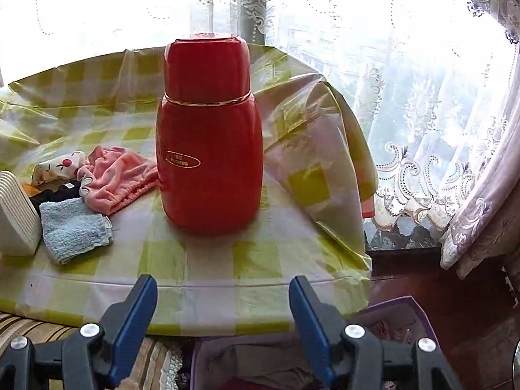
From this photo, how wide is the red flask, in centimetres? Answer in JSON.
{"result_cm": 11.8}
Estimate how far the red flask at (209, 145) lies from the purple bin at (197, 367) in the physical scene. (Unit: centimetres) Answer in JSON.
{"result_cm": 23.7}
what depth is the purple bin at
(Unit: centimetres) Answer in JSON.
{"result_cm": 25.1}
